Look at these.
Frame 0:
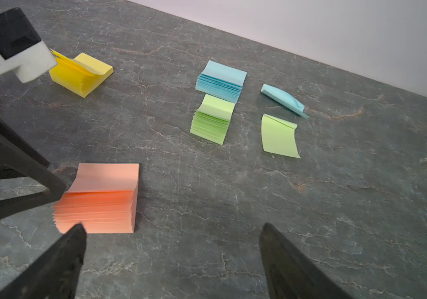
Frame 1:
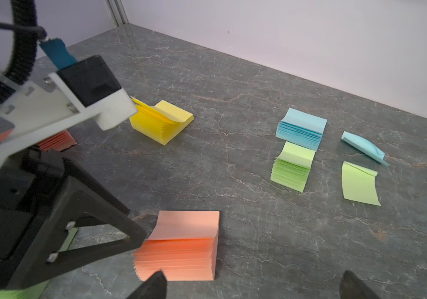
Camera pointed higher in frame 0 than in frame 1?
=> no
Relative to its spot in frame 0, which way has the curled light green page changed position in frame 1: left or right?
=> right
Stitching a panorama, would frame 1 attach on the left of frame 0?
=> yes
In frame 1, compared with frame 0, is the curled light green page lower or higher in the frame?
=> lower
